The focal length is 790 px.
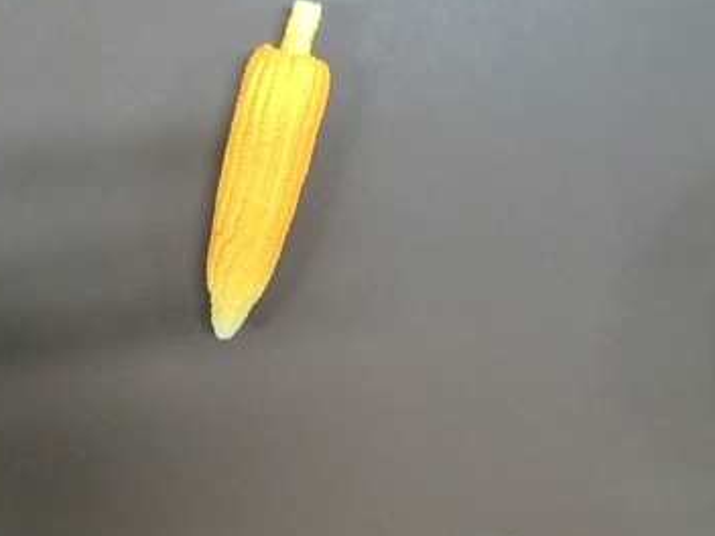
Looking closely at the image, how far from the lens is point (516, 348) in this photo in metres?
0.536

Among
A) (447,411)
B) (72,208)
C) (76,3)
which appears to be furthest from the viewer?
(447,411)

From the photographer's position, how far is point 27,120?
476mm

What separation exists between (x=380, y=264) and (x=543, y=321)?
11.6cm

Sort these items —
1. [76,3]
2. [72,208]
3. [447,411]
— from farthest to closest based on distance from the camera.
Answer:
1. [447,411]
2. [72,208]
3. [76,3]

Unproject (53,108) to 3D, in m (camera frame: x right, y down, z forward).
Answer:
(-0.188, -0.099, 0.475)

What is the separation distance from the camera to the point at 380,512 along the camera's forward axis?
0.561 m

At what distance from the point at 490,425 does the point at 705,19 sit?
292 mm

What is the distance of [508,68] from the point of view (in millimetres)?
489

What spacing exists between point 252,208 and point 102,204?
106 mm

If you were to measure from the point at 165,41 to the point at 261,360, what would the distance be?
0.214m

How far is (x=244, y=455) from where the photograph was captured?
0.543 metres

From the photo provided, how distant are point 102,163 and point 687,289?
15.33 inches

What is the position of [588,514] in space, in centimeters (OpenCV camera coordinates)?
(16.4, 17.6, 57.2)

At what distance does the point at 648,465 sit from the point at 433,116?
0.953ft

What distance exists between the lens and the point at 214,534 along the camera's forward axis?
55.7 centimetres

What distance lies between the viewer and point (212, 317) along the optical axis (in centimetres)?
49.3

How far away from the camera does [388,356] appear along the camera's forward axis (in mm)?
531

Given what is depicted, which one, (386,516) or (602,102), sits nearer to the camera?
(602,102)

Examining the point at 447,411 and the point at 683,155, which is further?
the point at 447,411

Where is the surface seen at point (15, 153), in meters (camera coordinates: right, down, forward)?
(-0.215, -0.072, 0.480)

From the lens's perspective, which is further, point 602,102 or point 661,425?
point 661,425

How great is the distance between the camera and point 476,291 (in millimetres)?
524
